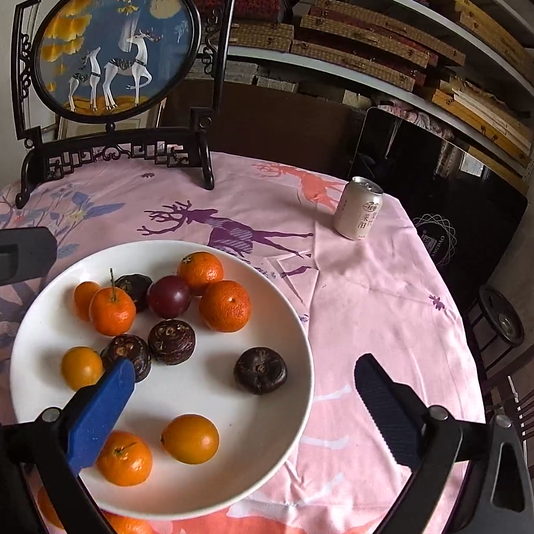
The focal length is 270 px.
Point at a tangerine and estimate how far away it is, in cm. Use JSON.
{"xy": [224, 305], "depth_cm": 22.0}
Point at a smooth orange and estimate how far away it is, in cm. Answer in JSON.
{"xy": [125, 460], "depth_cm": 12.3}
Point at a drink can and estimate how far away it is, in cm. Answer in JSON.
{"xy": [362, 197], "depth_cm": 35.2}
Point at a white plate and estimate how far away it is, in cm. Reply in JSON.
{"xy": [258, 428], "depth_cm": 18.1}
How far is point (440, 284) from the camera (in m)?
0.341
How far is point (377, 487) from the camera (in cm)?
15.3
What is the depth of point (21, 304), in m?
0.222
